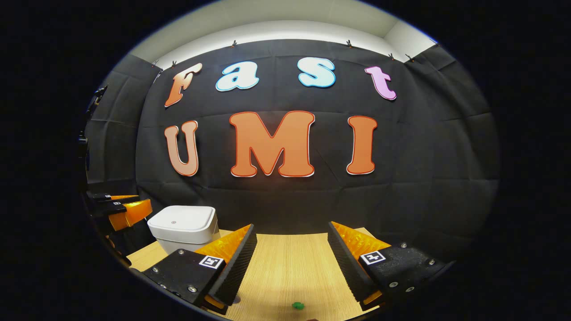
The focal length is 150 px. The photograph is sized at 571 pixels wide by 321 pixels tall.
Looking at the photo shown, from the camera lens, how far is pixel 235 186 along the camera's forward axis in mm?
636

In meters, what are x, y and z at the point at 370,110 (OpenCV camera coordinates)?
(0.425, -0.305, 0.582)

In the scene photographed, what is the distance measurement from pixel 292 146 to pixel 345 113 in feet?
1.004

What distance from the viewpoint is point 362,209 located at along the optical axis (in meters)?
0.631

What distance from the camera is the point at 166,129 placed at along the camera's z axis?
549 mm

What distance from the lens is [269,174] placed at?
61.9cm

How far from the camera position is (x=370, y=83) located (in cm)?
56.4

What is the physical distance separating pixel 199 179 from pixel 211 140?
242 millimetres

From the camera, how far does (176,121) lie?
0.568 meters

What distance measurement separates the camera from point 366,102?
577 millimetres

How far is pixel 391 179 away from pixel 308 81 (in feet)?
2.322

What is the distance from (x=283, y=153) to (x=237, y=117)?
0.910ft

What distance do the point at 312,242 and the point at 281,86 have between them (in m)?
0.825

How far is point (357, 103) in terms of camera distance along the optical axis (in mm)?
579

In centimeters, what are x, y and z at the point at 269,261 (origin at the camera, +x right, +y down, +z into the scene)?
(-6.5, 44.0, 44.9)

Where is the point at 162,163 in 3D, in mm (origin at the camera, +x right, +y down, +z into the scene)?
(-662, -6, 558)

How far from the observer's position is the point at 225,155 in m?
0.625

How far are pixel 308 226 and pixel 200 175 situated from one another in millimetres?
617
